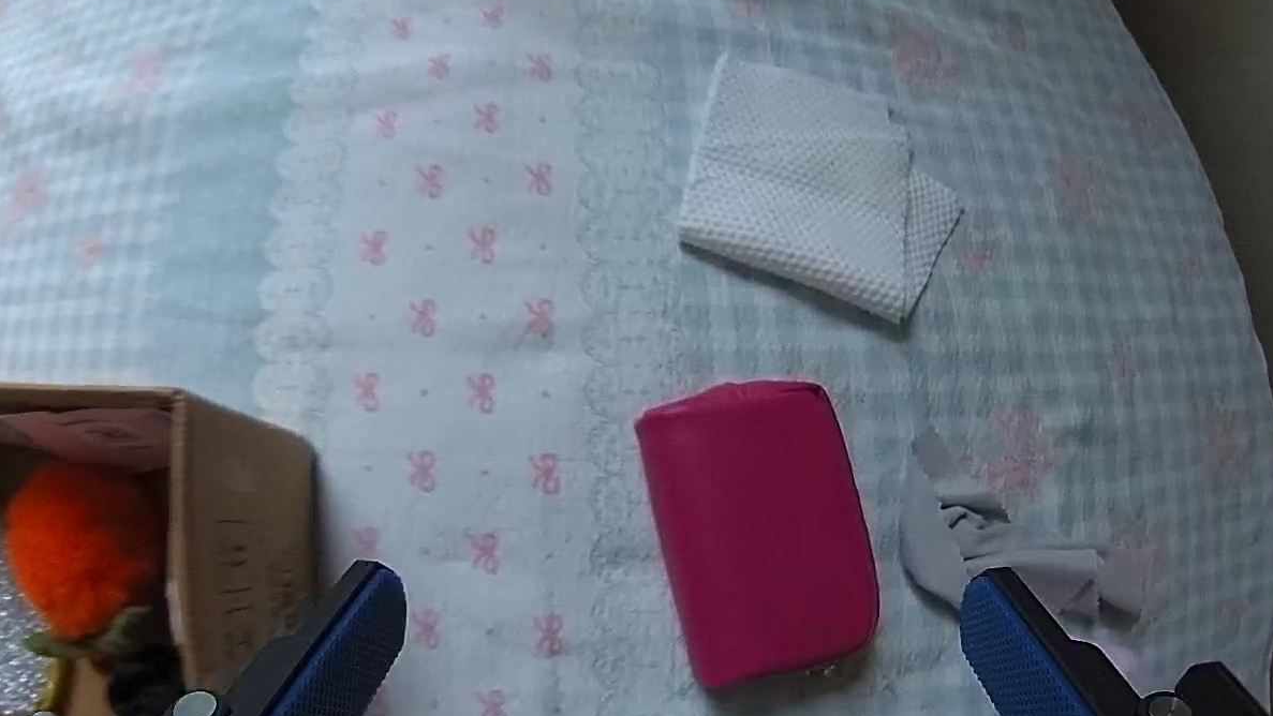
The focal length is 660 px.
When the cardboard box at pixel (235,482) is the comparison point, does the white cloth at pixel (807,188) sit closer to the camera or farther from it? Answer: farther
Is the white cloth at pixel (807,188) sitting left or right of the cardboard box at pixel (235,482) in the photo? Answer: right
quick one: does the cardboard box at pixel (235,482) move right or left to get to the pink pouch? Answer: right
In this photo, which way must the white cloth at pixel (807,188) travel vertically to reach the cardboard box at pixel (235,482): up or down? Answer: down
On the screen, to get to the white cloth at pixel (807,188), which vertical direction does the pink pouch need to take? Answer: up
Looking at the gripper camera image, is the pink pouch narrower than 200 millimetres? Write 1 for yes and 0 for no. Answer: 1
